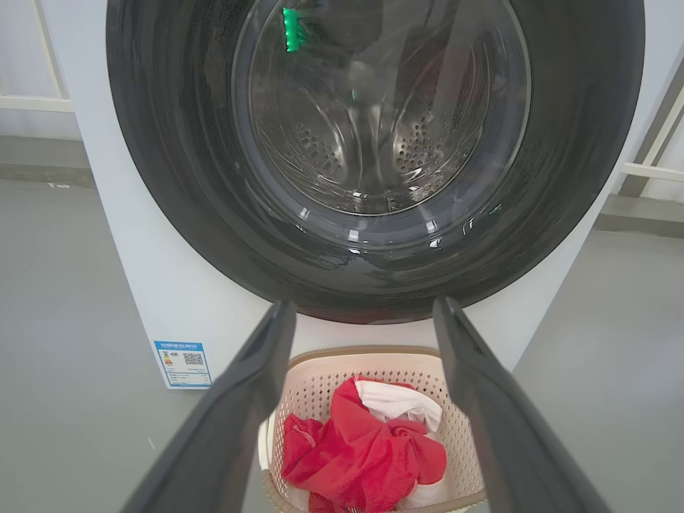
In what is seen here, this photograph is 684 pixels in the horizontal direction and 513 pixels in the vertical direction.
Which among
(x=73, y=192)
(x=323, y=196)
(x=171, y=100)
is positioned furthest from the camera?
(x=73, y=192)

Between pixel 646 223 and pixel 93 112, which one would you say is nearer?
pixel 93 112

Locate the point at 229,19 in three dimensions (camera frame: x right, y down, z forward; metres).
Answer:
(-0.099, -0.210, 0.318)

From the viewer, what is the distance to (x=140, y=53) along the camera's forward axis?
0.293 meters

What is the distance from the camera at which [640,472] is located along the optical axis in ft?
1.798

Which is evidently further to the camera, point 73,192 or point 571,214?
point 73,192

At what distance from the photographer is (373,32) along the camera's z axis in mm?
349

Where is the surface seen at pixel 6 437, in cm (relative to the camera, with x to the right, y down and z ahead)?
(-46.8, 25.3, 48.5)

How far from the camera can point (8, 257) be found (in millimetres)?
784

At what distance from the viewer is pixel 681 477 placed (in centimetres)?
54.4

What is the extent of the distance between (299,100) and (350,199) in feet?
0.422

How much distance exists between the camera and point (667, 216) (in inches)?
51.79

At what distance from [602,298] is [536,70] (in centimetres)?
96.1

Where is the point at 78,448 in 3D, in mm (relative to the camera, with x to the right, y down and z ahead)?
(-366, 267, 486)

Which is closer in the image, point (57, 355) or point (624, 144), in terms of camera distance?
point (624, 144)

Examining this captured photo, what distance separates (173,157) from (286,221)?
0.442 feet

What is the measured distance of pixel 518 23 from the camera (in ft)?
1.050

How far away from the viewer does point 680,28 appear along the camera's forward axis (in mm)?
290

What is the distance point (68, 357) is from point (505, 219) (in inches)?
28.64

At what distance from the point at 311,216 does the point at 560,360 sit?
2.311ft

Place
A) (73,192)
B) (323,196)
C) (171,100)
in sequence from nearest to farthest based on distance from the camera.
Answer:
(171,100), (323,196), (73,192)

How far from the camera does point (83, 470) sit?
46.4cm

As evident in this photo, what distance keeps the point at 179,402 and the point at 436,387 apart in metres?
0.416
